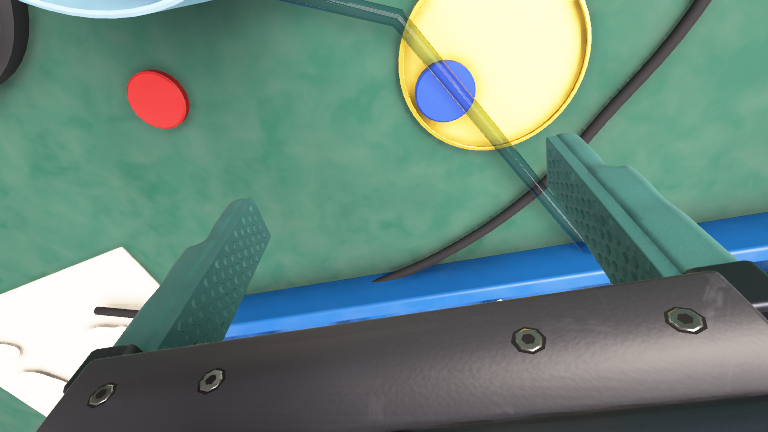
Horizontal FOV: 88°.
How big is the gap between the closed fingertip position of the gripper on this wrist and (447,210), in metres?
0.336

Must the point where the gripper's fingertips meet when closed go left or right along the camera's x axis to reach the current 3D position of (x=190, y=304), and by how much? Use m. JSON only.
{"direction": "left", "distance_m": 0.058}

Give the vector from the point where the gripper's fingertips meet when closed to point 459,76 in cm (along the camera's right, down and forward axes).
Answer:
(6.8, -12.5, 22.9)

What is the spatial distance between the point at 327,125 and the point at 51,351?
620 millimetres

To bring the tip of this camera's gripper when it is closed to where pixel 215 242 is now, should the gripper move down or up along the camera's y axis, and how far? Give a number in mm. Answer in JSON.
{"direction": "down", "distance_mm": 18}

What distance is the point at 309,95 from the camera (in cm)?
41.0

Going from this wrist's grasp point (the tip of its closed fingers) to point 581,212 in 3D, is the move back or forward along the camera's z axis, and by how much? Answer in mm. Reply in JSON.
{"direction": "back", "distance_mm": 38}

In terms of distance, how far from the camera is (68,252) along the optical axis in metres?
0.537

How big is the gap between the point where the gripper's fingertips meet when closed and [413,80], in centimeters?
27.5

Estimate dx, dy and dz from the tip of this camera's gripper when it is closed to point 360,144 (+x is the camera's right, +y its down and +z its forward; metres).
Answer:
(-0.031, -0.069, 0.285)

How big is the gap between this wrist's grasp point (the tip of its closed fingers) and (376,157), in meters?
0.299

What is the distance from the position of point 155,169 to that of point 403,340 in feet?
1.605

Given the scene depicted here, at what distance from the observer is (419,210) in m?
0.481

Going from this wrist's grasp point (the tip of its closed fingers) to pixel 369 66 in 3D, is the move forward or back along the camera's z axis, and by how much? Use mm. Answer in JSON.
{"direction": "forward", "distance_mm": 240}

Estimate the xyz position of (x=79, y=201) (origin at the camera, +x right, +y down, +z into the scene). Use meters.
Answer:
(-0.378, -0.018, 0.491)

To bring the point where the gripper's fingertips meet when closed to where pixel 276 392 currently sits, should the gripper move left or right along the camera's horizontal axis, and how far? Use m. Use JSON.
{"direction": "left", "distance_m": 0.021}

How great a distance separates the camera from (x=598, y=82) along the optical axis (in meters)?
0.393

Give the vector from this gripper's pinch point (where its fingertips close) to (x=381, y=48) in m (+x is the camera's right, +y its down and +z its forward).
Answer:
(-0.007, -0.152, 0.231)

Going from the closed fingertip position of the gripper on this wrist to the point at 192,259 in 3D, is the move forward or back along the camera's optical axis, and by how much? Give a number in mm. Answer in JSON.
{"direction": "back", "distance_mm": 29}

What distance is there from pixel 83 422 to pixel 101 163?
0.496m
